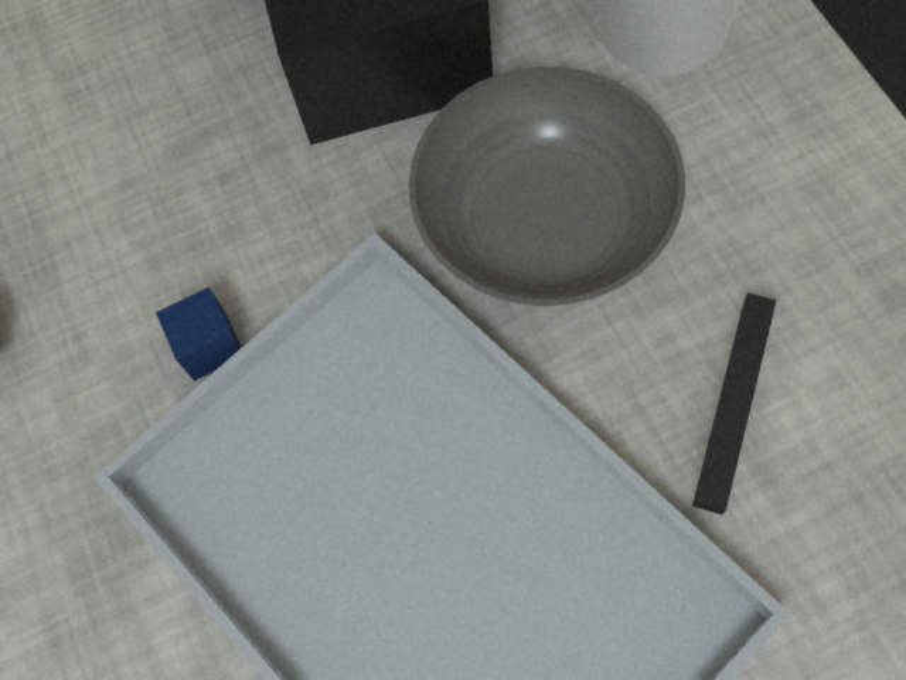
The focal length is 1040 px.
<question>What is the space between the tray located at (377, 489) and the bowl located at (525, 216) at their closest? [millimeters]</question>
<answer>~12mm</answer>
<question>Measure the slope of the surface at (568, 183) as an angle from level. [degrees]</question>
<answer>~0°</answer>
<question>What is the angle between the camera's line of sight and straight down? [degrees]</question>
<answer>~23°</answer>
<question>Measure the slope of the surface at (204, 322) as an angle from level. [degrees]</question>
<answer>~0°</answer>
